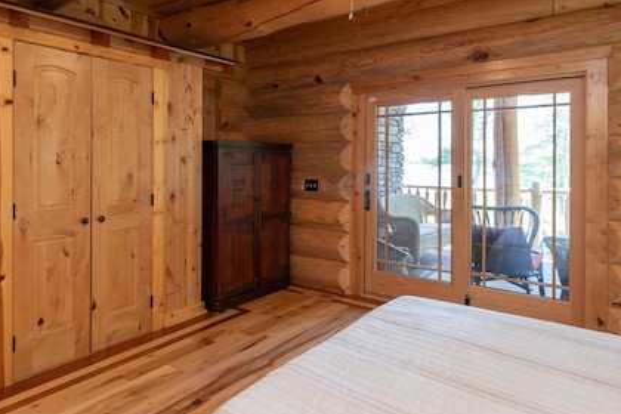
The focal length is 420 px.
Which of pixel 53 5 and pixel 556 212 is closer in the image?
pixel 53 5

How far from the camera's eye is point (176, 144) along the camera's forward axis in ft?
11.4

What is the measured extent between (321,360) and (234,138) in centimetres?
361

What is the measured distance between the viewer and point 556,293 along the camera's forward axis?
337 centimetres

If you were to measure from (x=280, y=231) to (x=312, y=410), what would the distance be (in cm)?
322

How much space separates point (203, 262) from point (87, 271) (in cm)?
112

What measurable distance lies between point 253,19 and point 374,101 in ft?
4.61

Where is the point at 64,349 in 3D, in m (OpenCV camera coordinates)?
(-1.64, 0.94, 2.87)

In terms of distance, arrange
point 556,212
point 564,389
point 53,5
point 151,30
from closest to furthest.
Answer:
point 564,389 < point 53,5 < point 556,212 < point 151,30

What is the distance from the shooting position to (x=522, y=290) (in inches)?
138

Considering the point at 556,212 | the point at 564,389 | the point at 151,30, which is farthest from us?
the point at 151,30

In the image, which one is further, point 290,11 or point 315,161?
point 315,161

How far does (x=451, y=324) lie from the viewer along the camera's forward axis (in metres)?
2.02

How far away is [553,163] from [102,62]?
3.44 meters

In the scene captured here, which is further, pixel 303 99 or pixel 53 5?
pixel 303 99

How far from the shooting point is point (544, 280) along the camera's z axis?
342 cm

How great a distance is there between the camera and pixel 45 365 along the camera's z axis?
9.11ft

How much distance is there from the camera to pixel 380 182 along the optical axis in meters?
4.13

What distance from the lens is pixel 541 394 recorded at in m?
1.43

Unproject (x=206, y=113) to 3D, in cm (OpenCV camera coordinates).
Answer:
(-115, -104, 455)

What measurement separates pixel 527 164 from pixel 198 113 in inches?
109

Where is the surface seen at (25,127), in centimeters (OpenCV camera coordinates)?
(-177, -50, 255)

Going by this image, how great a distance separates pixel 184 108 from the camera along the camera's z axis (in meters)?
3.51
